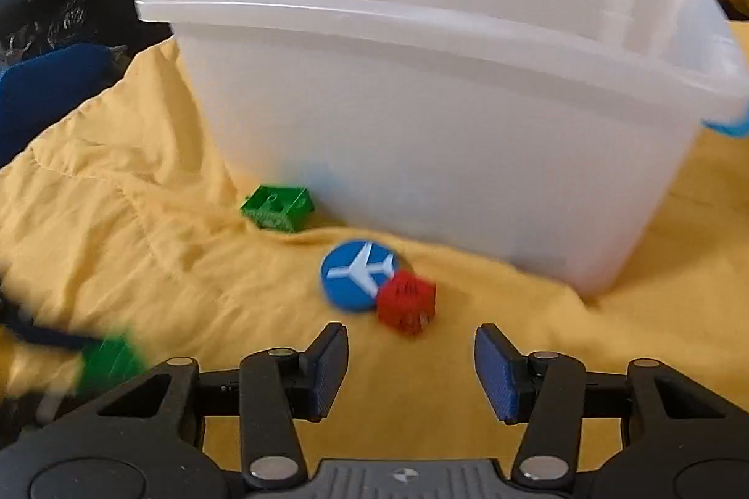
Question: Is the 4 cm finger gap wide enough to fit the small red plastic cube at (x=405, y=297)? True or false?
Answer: true

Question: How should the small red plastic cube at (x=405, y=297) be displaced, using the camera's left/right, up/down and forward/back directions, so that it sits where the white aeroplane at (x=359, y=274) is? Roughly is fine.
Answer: 2 cm to the left, 1 cm up and 2 cm forward

